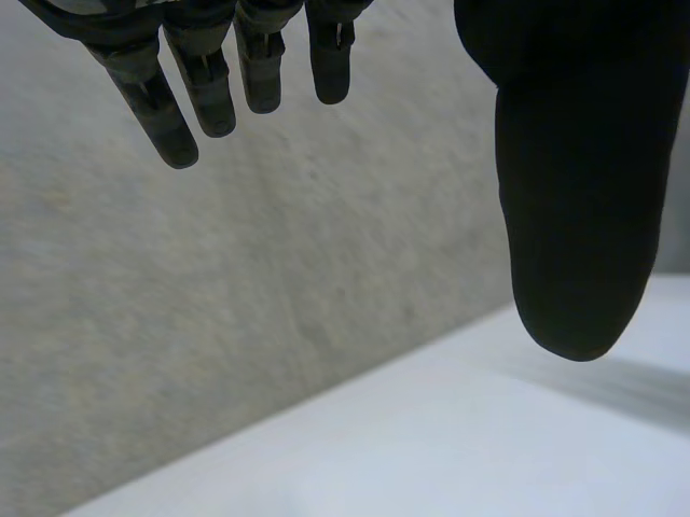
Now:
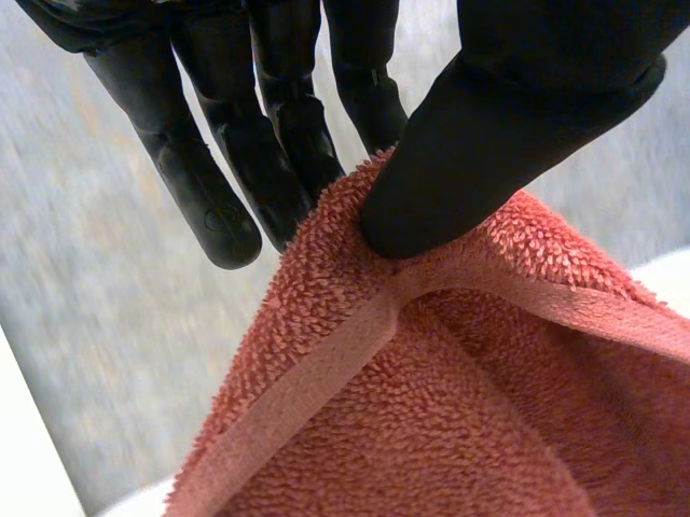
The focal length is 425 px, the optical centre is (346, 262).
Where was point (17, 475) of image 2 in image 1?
out of view
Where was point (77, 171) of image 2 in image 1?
out of view
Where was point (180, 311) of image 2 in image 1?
[35, 329]
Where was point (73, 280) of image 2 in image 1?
out of view
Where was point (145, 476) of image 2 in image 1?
out of view
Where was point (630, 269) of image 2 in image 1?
hidden
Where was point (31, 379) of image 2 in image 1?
out of view
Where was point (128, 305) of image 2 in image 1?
out of view
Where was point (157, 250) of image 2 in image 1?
[9, 253]
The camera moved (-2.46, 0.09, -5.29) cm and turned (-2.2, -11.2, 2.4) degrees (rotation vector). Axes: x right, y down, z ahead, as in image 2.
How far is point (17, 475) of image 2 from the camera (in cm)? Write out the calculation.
Same point in image 1: out of view, so can't triangulate
Depth ≈ 54.1 cm
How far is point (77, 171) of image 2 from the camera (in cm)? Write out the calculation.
Same point in image 1: out of view, so can't triangulate
Depth ≈ 63.8 cm
